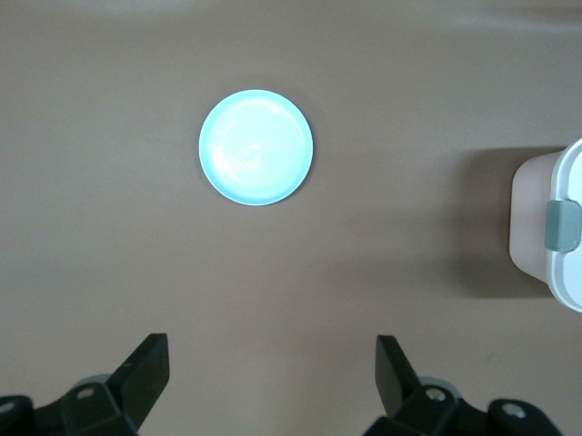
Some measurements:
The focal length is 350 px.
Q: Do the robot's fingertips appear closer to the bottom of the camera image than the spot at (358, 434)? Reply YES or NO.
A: NO
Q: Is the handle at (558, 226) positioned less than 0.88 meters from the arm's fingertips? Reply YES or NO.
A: YES
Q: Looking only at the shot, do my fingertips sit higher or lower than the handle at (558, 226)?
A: lower
